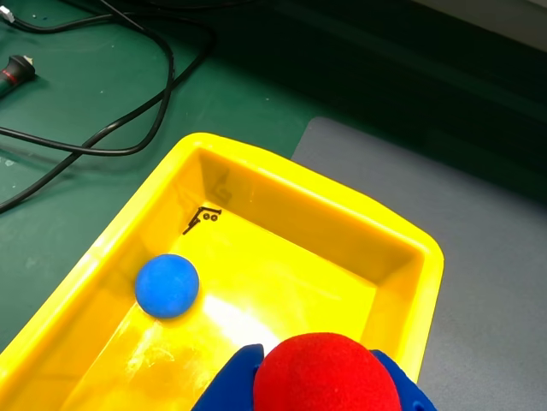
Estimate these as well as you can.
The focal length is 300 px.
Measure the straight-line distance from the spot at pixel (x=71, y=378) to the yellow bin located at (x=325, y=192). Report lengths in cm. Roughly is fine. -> 17
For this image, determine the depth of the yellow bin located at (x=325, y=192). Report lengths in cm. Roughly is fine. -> 18
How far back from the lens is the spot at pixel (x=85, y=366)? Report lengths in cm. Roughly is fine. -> 17
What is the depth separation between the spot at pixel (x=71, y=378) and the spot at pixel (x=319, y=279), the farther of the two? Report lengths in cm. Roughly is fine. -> 5
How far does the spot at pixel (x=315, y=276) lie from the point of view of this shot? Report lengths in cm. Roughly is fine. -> 21
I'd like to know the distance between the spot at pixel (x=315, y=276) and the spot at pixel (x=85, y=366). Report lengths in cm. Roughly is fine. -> 15
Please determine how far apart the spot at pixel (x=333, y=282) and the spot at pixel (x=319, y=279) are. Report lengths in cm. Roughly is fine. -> 1
